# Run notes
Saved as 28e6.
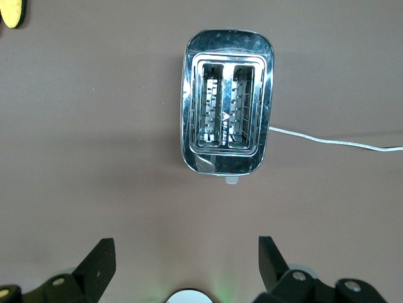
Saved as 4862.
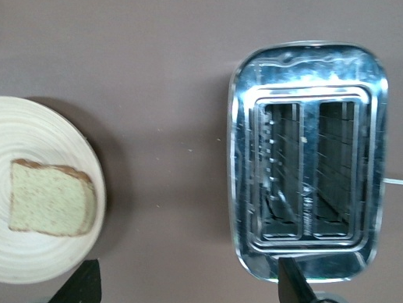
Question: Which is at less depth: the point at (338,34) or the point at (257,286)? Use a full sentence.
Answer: For the point at (338,34) versus the point at (257,286), closer to the camera is the point at (338,34).

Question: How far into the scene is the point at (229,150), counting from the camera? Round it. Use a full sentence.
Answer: Judging by eye, the point at (229,150) is 30 cm from the camera.

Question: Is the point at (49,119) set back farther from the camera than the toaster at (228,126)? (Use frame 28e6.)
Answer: Yep

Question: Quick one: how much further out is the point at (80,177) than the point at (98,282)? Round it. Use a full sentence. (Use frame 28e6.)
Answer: The depth gap between the point at (98,282) and the farther point at (80,177) is 52 cm.

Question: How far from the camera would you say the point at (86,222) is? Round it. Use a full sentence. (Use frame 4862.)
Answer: The range from the camera to the point at (86,222) is 46 cm.

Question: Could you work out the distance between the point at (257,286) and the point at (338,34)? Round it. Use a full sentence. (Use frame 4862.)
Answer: The vector from the point at (257,286) to the point at (338,34) has a length of 43 cm.

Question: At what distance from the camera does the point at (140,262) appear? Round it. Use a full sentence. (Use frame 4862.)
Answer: The camera's distance to the point at (140,262) comes out to 53 cm.

